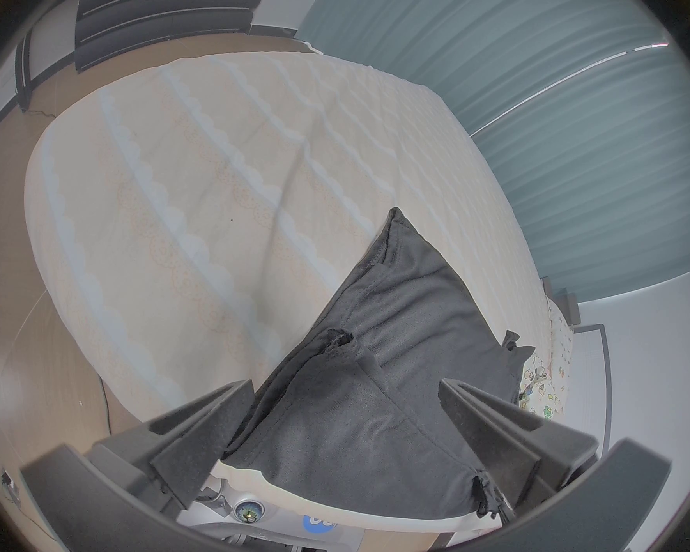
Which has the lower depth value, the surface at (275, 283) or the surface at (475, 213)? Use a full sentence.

Between the surface at (475, 213) and the surface at (275, 283), the nearer to the camera turns out to be the surface at (275, 283).

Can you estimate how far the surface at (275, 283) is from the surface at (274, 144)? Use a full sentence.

The surface at (275, 283) lies at a distance from the surface at (274, 144) of about 15 centimeters.

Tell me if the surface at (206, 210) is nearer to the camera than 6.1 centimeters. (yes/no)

No

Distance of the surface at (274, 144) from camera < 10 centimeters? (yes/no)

No

